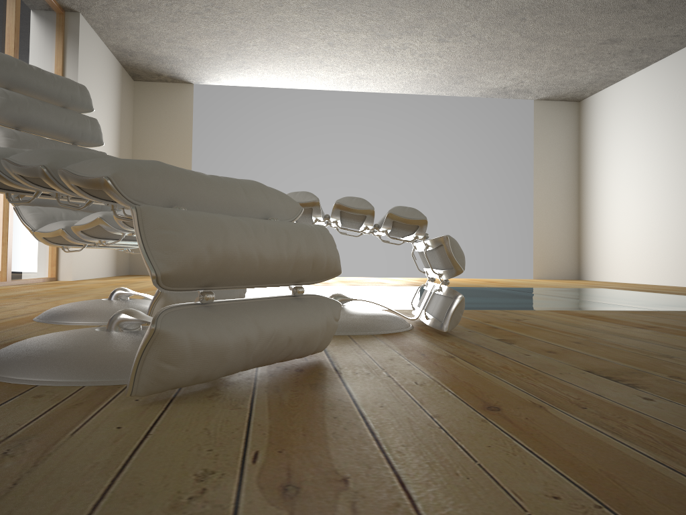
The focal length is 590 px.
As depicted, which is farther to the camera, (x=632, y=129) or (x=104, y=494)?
(x=632, y=129)

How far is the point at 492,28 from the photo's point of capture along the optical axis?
5.67m

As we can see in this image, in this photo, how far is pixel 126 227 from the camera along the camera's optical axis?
190 cm

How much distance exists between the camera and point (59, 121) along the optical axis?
2312 millimetres

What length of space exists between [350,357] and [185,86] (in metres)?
6.93

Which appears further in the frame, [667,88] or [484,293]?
[667,88]

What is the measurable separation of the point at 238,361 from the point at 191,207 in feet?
0.96

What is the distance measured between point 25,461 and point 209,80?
730 centimetres

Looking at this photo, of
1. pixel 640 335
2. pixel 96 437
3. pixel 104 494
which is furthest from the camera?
pixel 640 335

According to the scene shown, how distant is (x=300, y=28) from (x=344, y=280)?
2618 millimetres

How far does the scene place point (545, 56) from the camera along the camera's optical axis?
642 cm

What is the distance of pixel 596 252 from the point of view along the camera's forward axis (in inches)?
303

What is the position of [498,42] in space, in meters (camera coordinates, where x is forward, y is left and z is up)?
(6.03, -1.58, 2.00)

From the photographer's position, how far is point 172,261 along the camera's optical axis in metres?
0.88

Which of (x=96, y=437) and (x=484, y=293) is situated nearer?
(x=96, y=437)

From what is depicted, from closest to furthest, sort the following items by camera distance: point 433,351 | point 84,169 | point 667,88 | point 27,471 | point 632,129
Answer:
point 27,471
point 84,169
point 433,351
point 667,88
point 632,129

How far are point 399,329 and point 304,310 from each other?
72cm

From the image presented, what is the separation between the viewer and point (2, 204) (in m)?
4.29

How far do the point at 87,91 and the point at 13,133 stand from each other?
56 cm

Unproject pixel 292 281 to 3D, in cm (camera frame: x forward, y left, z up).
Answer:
(122, 10, -9)

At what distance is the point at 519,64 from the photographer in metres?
6.67

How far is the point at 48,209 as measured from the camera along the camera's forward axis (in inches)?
81.3

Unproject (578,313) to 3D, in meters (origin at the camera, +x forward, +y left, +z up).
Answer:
(2.64, -1.05, -0.33)
